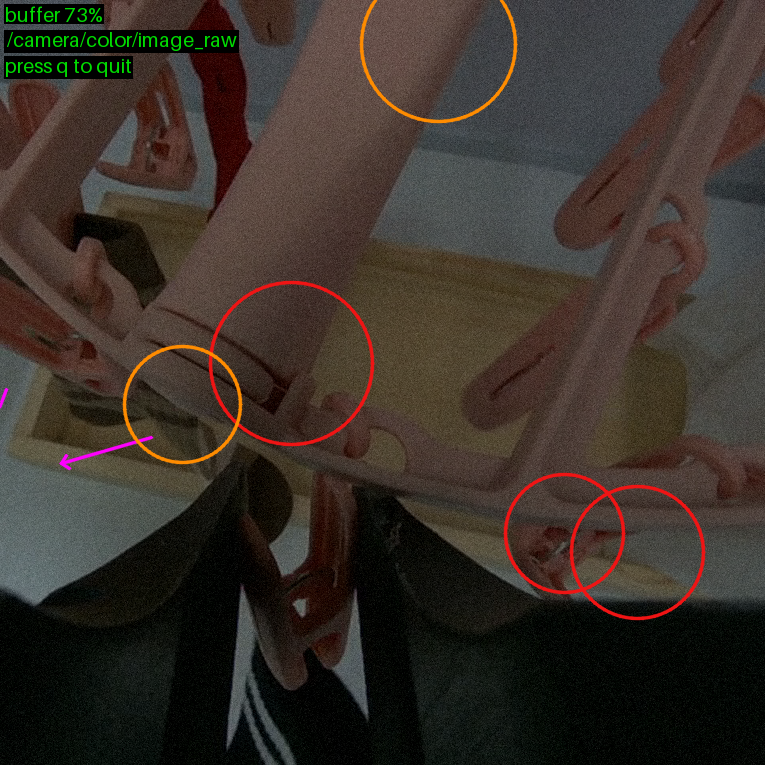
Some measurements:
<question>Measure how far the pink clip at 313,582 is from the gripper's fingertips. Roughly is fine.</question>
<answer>I'd put it at 3 centimeters.</answer>
